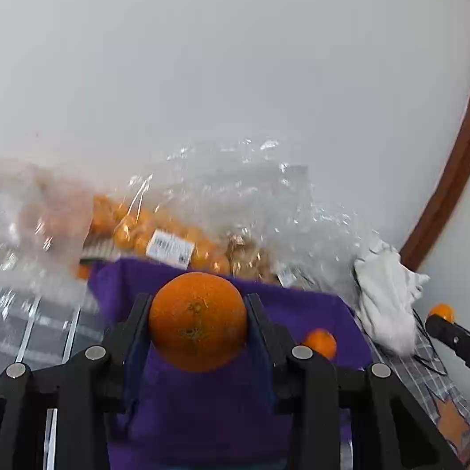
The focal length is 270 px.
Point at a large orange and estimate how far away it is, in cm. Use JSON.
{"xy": [198, 312], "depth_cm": 9.4}
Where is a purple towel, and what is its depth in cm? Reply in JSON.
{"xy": [213, 417], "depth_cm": 20.3}
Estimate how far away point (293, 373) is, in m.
0.069
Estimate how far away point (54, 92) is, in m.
0.319
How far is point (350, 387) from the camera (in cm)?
6.1
